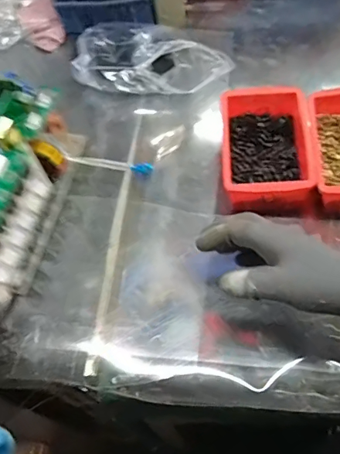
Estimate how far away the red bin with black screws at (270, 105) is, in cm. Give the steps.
Edge pixels: (268, 87), (268, 212)
Actual span ≈ 14.6 cm
Span in the image = 212 − 87 = 125 px
Focal length ≈ 470 px
Distance = focal length × actual span / span in the image = 470 × 14.6 / 125 = 54.9 cm
